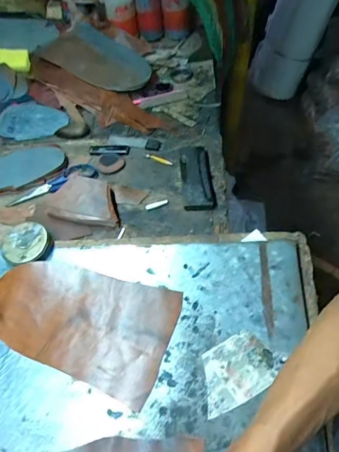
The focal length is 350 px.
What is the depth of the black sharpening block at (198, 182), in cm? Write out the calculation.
Edge pixels: (191, 147), (201, 210)
Real size ≈ 12.0 cm
Size in pixels = sqrt((201 - 191)^2 + (210 - 147)^2) = 64 px
Distance from the camera = focal length * real size / size in pixels = 350 * 12.0 / 64 = 65.6 cm
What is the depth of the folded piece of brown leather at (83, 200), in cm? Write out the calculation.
Edge pixels: (47, 202), (119, 219)
Real size ≈ 13.2 cm
Size in pixels = sqrt((119 - 47)^2 + (219 - 202)^2) = 74 px
Distance from the camera = focal length * real size / size in pixels = 350 * 13.2 / 74 = 62.4 cm
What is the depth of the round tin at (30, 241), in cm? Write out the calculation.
Edge pixels: (1, 245), (54, 245)
Real size ≈ 8.6 cm
Size in pixels = 54 - 1 = 53 px
Distance from the camera = focal length * real size / size in pixels = 350 * 8.6 / 53 = 56.8 cm
